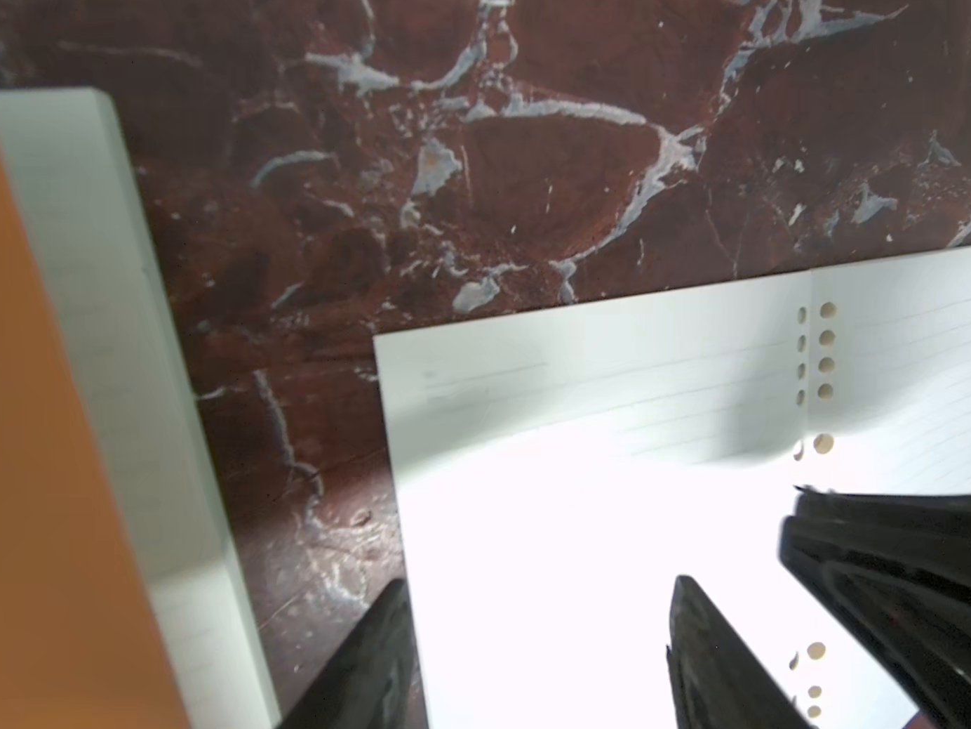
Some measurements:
[request] Horizontally speaking, is the page at pixel (57, 130) right of the tool tip?
A. Yes B. No
[reply] B
[request] For alignment with the page at pixel (57, 130), how much vertical motion in the tool frame does the gripper need?
A. 8 cm down B. 8 cm up
[reply] B
[request] Give the straight-line distance between the notebook at pixel (608, 437) and the tool tip.
A. 6 cm B. 18 cm C. 12 cm D. 9 cm
[reply] A
